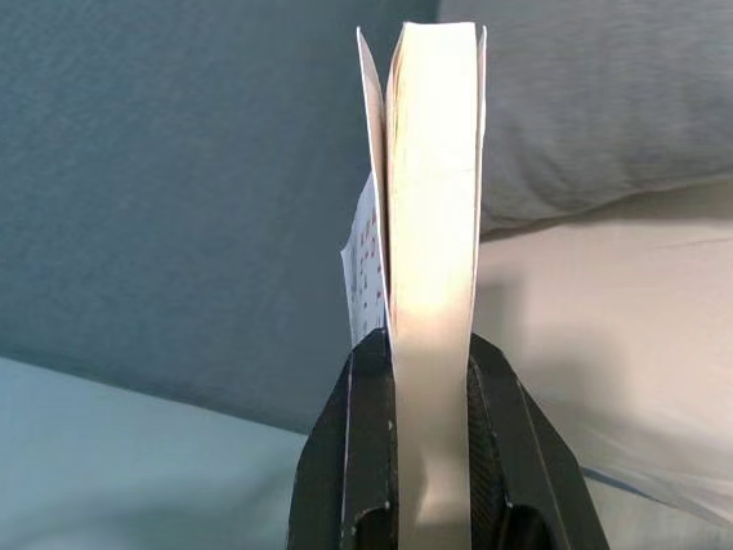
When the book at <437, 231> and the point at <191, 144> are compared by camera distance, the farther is the point at <191, 144>.
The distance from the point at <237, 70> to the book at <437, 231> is 31.9 cm.
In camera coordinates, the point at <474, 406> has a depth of 8.4 cm.
